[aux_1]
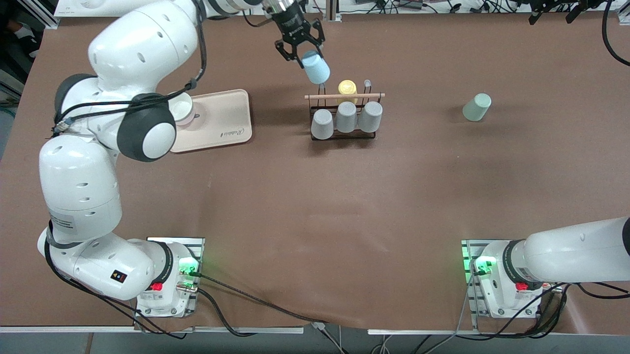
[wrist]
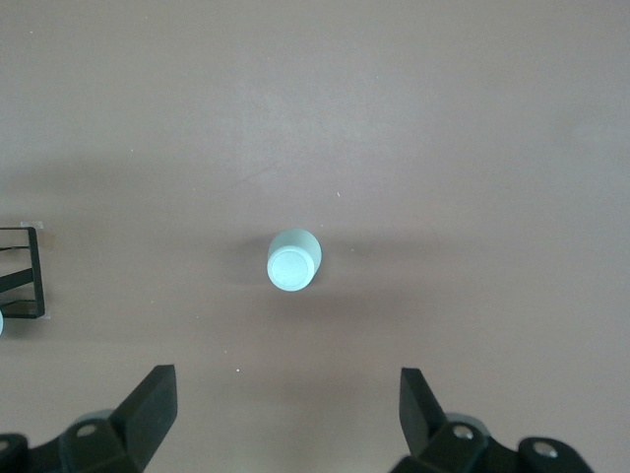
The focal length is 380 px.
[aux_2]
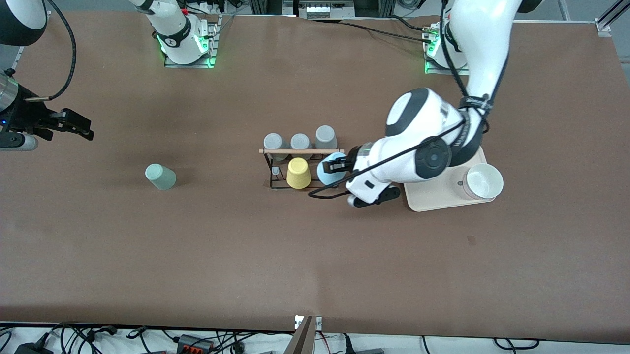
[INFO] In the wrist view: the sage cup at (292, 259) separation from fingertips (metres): 0.29
